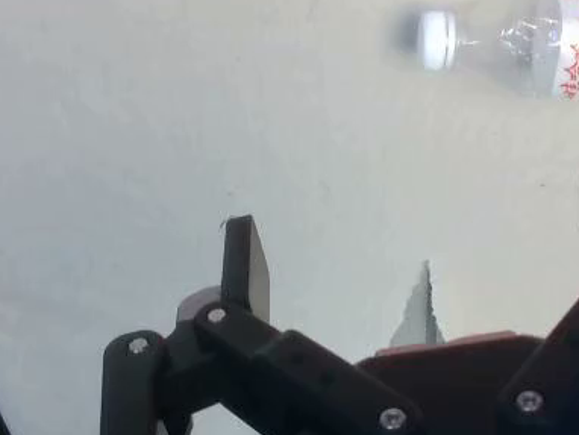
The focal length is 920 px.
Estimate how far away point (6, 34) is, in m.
0.56
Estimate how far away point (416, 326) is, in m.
0.75
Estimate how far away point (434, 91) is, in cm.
59.3
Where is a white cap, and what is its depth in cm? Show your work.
Location: (435, 25)
Endpoints: (436, 11), (436, 68)
Apparent span = 68 - 11 = 57 px
Physical span: about 3.1 cm
Distance from the camera = focal length * physical span / apparent span = 920 * 3.1 / 57 = 50.0 cm
